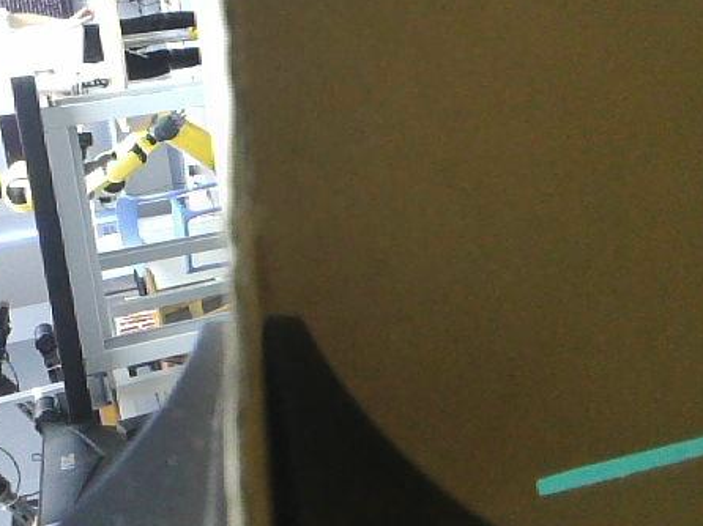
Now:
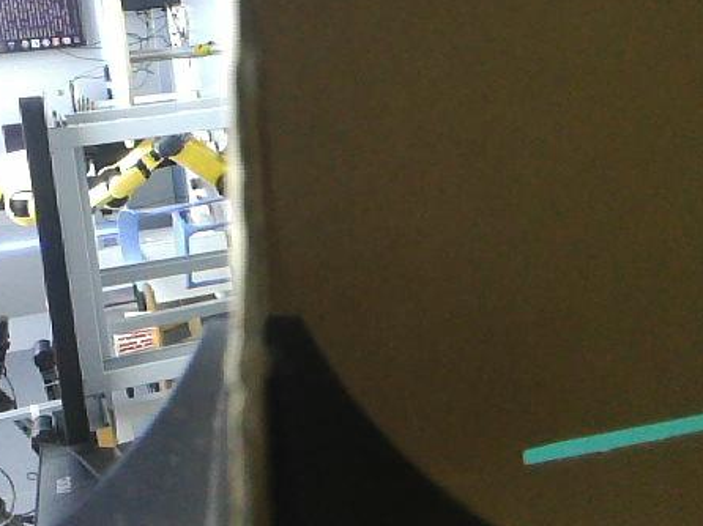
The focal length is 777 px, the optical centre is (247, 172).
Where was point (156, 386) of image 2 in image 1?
[158, 364]
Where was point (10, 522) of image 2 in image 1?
[15, 502]
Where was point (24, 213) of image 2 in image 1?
[21, 200]
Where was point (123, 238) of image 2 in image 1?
[122, 226]
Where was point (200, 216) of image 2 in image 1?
[198, 201]
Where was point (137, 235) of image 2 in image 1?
[136, 222]
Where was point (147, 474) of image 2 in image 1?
on the gripper
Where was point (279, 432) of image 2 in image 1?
on the gripper
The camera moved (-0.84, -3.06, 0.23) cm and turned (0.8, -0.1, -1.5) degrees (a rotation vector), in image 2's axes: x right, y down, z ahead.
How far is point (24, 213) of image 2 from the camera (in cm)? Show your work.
Match in image 1: (21, 200)
Lens distortion: small
Corrected for the turn = (21, 200) rotated by (-0.8, 0.1, 1.5) degrees = (22, 205)
Parallax in y = 205 - 213 = -8 px, too small to triangulate
Depth ≈ 337.8 cm
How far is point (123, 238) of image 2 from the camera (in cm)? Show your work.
Match in image 1: (122, 226)
Lens distortion: small
Corrected for the turn = (122, 226) rotated by (-0.8, 0.1, 1.5) degrees = (122, 234)
Parallax in y = 234 - 238 = -4 px, too small to triangulate
Depth ≈ 492.1 cm
